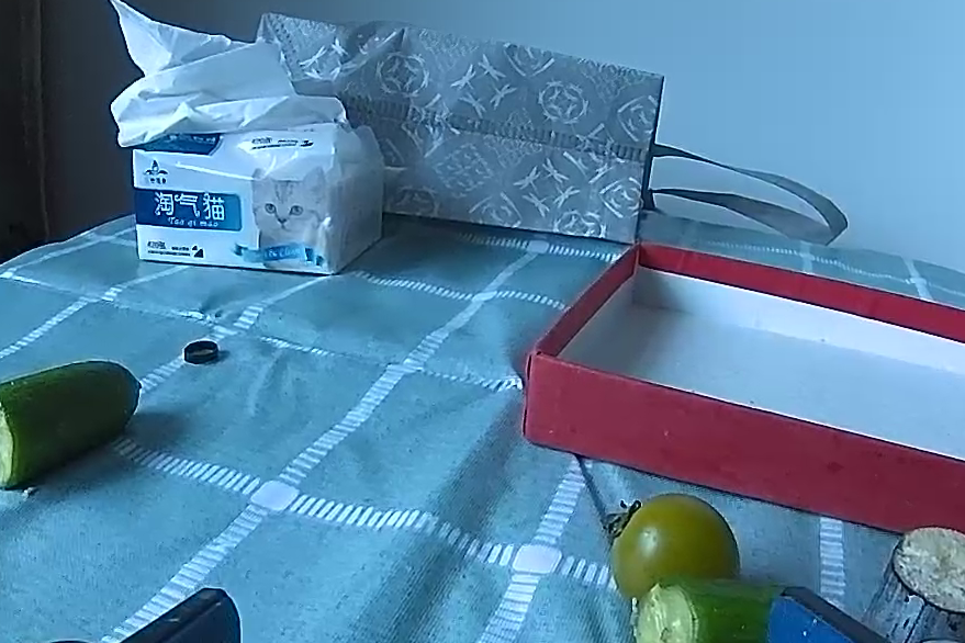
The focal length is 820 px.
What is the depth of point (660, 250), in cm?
44.1
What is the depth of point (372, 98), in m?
0.53
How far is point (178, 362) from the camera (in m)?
0.34
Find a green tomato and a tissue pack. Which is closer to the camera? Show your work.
Green tomato: pixel (675, 542), depth ≈ 20.7 cm
Tissue pack: pixel (253, 194), depth ≈ 43.0 cm
Comparison: 20.7 < 43.0
Closer to the camera: green tomato
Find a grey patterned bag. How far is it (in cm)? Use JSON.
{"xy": [505, 139], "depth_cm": 53.5}
